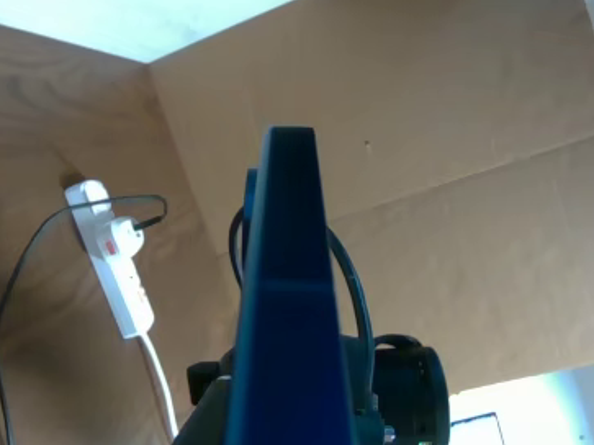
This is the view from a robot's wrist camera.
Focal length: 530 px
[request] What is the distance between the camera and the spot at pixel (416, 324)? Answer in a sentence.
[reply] The depth is 105.3 cm.
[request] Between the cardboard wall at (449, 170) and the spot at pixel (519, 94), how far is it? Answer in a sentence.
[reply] I'd say 17.5 cm.
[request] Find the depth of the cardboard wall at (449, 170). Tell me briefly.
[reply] About 98.5 cm from the camera.
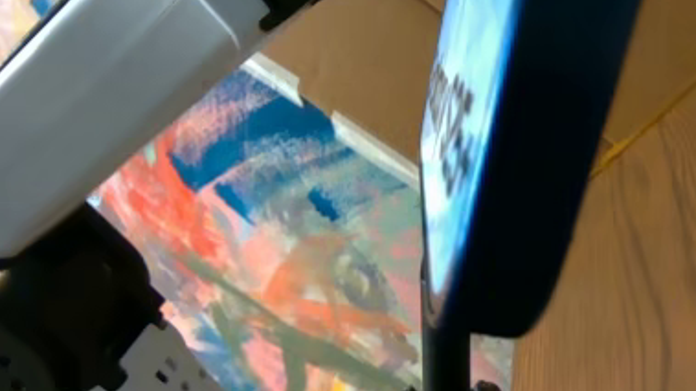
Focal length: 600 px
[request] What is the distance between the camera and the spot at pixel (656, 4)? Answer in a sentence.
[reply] The depth is 64.0 cm.
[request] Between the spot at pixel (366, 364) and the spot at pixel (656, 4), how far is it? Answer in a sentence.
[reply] I'd say 79.6 cm.
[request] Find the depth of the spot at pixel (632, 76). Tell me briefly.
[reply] About 69.0 cm from the camera.
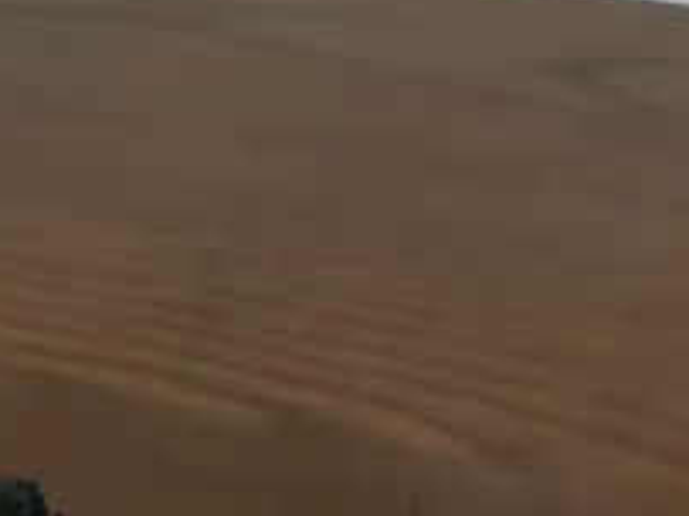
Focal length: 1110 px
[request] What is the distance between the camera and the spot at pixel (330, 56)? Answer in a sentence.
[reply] The depth is 52.3 cm.
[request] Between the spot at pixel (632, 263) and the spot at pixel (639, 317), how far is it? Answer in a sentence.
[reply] I'd say 3.1 cm.
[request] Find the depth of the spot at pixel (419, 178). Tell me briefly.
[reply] About 44.2 cm from the camera.
